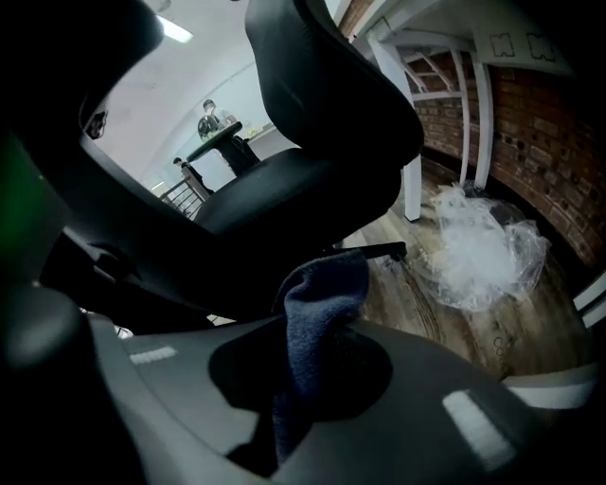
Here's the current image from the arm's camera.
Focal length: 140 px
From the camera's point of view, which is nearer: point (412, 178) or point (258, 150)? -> Point (412, 178) is nearer.
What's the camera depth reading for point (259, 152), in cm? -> Roughly 271.9 centimeters.
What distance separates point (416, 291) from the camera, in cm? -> That's 39.8 centimeters.
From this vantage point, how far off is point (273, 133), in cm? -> 245.9 centimeters.
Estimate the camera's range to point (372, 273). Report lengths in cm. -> Maybe 51.1 centimeters.
